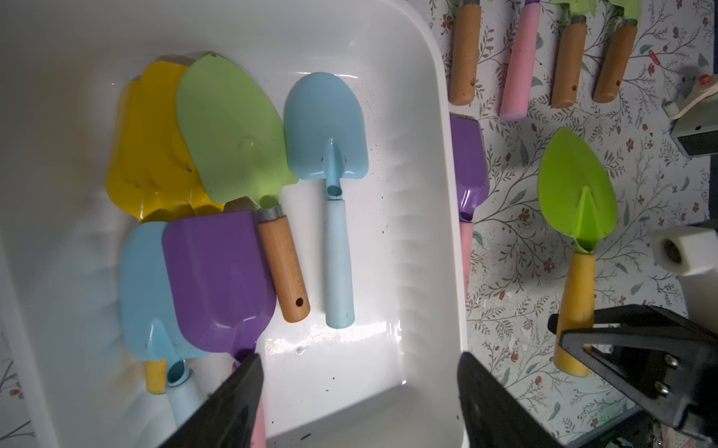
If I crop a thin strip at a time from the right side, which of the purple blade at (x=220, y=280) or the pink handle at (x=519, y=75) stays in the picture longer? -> The purple blade
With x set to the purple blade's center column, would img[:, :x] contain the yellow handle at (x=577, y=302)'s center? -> No
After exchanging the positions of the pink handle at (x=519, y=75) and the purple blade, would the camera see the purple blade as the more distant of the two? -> Yes
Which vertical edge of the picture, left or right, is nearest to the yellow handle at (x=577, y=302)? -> Right
